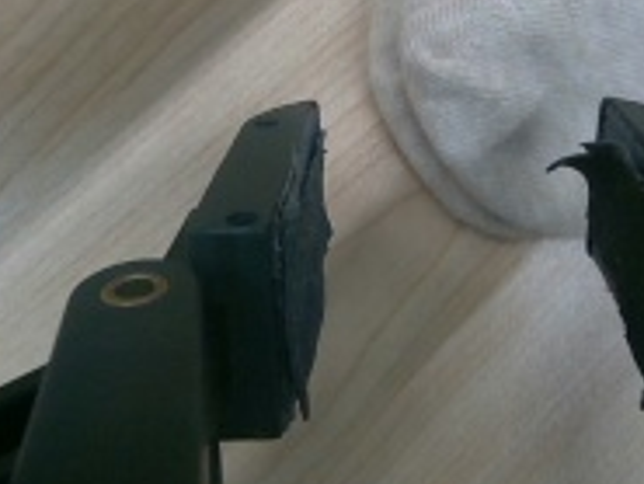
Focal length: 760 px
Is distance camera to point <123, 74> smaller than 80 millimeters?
Nope
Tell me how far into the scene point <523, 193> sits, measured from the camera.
122 millimeters
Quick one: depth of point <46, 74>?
120 millimeters
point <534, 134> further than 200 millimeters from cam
Nope
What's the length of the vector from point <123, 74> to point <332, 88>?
32 millimeters
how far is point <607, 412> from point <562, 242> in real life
29 millimeters
